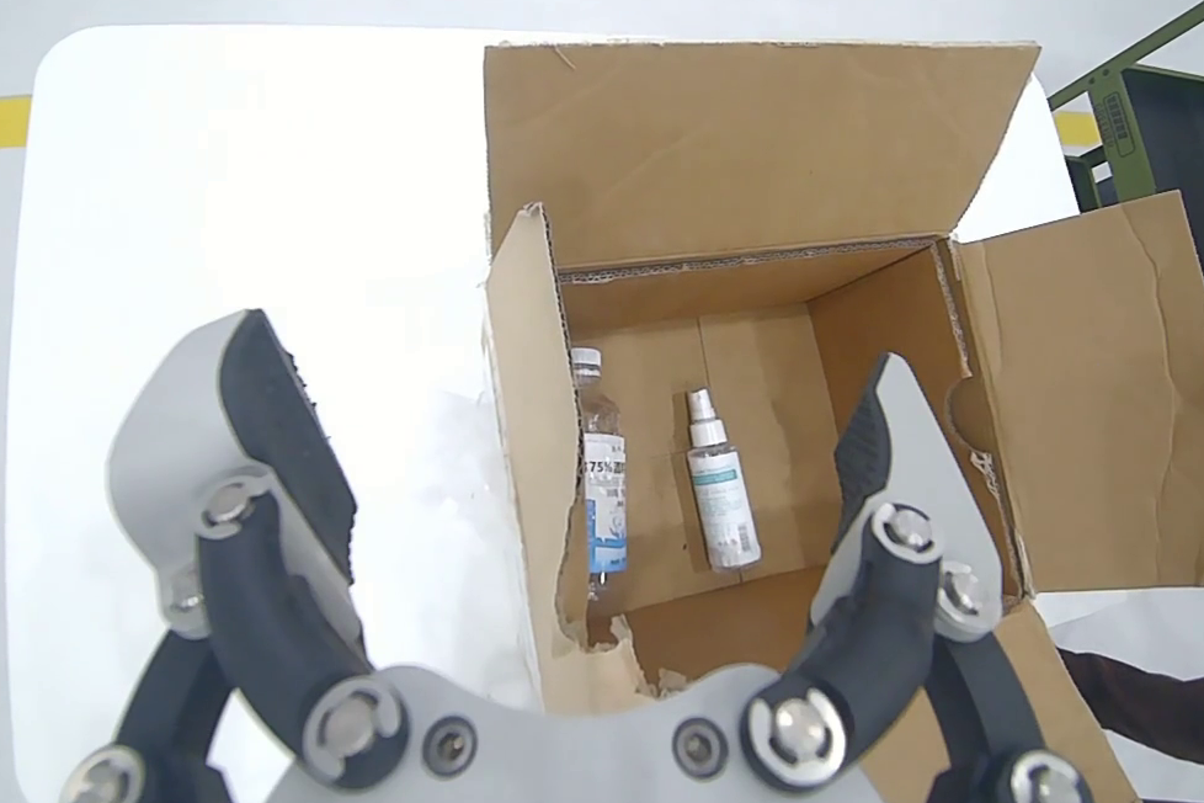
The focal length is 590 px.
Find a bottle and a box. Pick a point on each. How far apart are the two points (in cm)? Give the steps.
Bottle: pixel (719, 487), depth ≈ 44.4 cm
Box: pixel (741, 219), depth ≈ 33.1 cm
Difference in the image plane ≈ 18.1 cm
Depth difference = 44.4 - 33.1 = 11.3 cm
Distance = √(difference in the image plane² + depth difference²) = √(18.1² + 11.3²) = 21.3 cm
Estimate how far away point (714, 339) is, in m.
0.505
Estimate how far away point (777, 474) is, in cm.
49.1
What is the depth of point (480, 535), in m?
0.444
